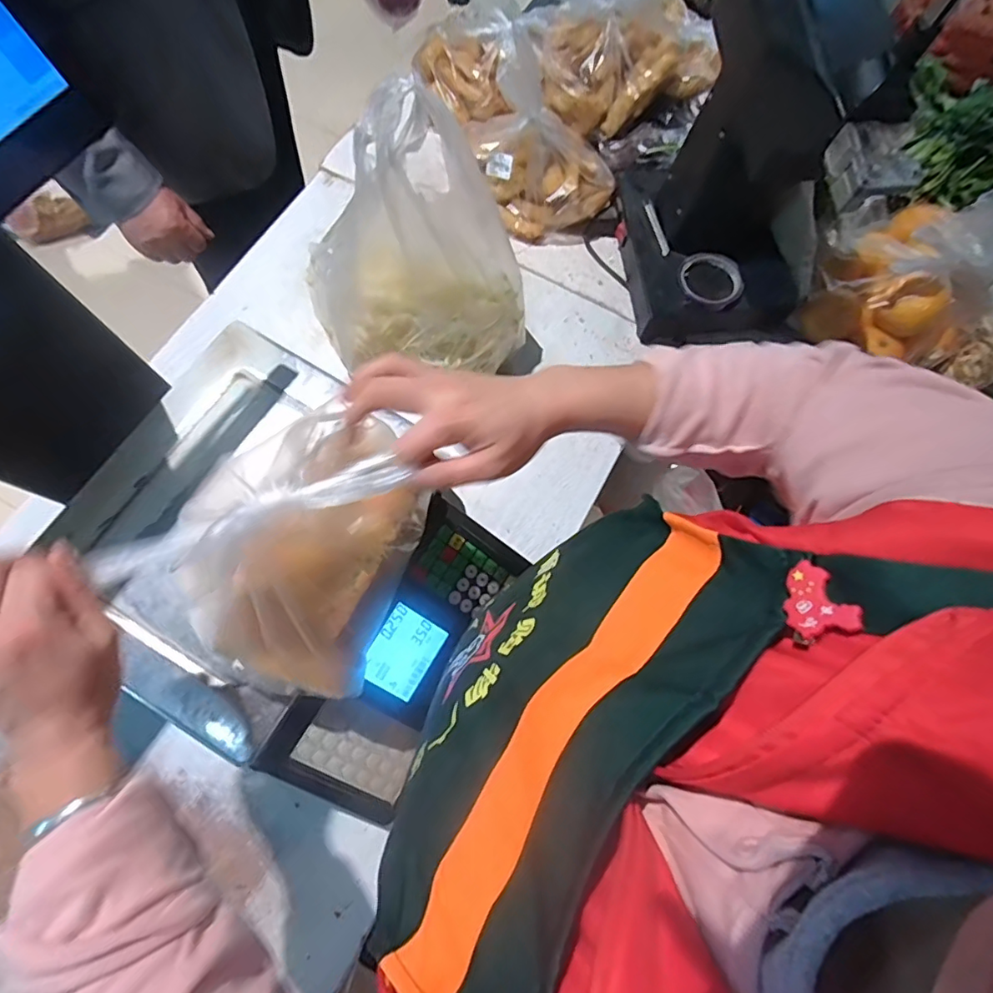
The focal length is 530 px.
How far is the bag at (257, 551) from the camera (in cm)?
39.7
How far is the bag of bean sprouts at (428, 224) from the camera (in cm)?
56.8
